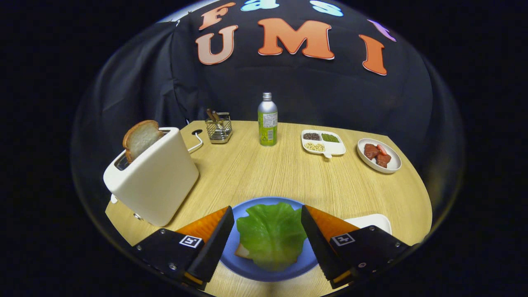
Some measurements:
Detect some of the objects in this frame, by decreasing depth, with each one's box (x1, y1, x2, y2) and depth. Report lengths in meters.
1. metal wire basket: [205, 112, 233, 144], 0.472 m
2. white divided dish: [301, 130, 346, 158], 0.425 m
3. green aluminum bottle: [257, 92, 278, 146], 0.390 m
4. red meat piece: [364, 144, 380, 160], 0.388 m
5. bread slice: [235, 243, 251, 259], 0.170 m

